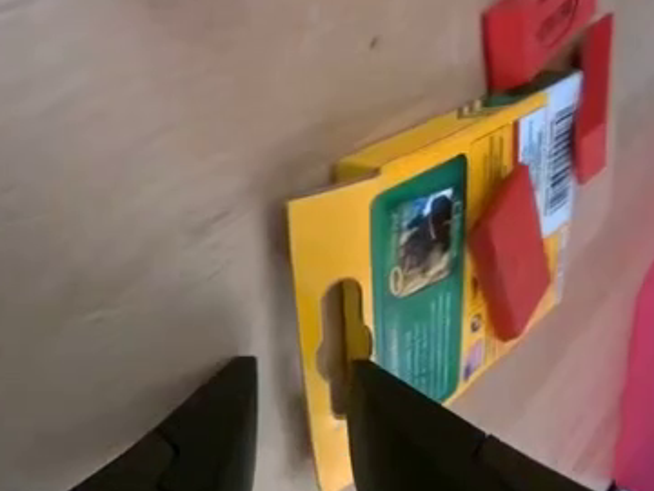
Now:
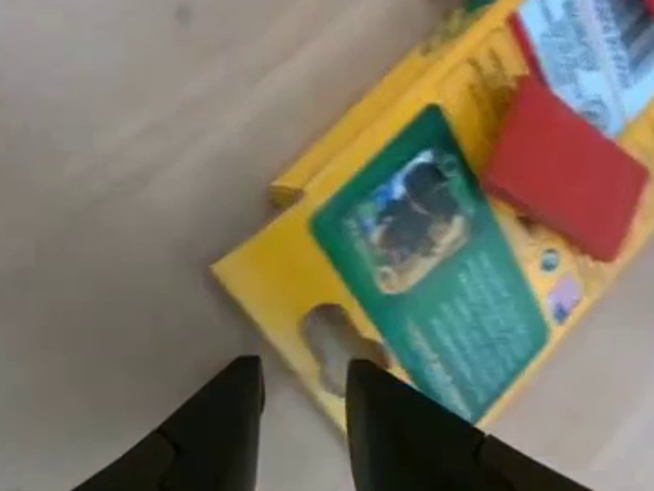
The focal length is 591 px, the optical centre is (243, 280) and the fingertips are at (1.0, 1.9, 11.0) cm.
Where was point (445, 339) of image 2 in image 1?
[408, 353]
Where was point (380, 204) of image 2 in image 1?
[415, 213]
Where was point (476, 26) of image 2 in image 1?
[496, 116]
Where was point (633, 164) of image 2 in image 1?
[544, 266]
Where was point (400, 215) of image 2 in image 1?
[421, 230]
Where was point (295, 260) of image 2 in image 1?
[349, 228]
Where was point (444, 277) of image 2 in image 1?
[424, 299]
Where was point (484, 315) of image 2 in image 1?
[432, 346]
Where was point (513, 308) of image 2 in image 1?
[447, 350]
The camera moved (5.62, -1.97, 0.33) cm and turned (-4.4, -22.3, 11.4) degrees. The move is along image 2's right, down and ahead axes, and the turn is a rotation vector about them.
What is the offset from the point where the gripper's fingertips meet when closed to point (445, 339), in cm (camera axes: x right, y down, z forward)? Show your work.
Match in image 1: (408, 353)
Lens distortion: small
Without the rotation = (408, 353) rotated by (4.4, 22.3, -11.4) degrees = (710, 250)
Disparity in x = 710 - 445 = 265 px
Pixels from centre = 710 - 243 = 467 px
Depth = (focal length * move right - pixels from centre * move ahead) / disparity = (591 * 5.62 - 467 * 0.33) / 265 = (3321.42 - 154.11) / 265 = 3167.31 / 265 = 12.0 cm
Right of the camera = (x - centre x) * depth / focal length = (445 - 243) * 12.0 / 591 = 4.1 cm
Down from the camera = (y - centre y) * depth / focal length = (339 - 280) * 12.0 / 591 = 1.2 cm
Offset = (right, down, depth) - fingertips = (4.1, 1.2, 12.0) - (1.0, 1.9, 11.0) = (3.1, -0.7, 1.0) cm
If I closed now, would that point be between the fingertips? maybe
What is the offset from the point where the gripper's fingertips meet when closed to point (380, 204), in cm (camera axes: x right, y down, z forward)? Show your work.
Match in image 1: (415, 213)
Lens distortion: small
Without the rotation = (415, 213) rotated by (4.4, 22.3, -11.4) degrees = (689, 79)
Disparity in x = 689 - 380 = 309 px
Pixels from centre = 689 - 243 = 446 px
Depth = (focal length * move right - pixels from centre * move ahead) / disparity = (591 * 5.62 - 446 * 0.33) / 309 = (3321.42 - 147.18) / 309 = 3174.24 / 309 = 10.3 cm
Right of the camera = (x - centre x) * depth / focal length = (380 - 243) * 10.3 / 591 = 2.4 cm
Down from the camera = (y - centre y) * depth / focal length = (204 - 280) * 10.3 / 591 = -1.3 cm
Offset = (right, down, depth) - fingertips = (2.4, -1.3, 10.3) - (1.0, 1.9, 11.0) = (1.4, -3.2, -0.7) cm
If I closed now, would that point be between the fingertips? no
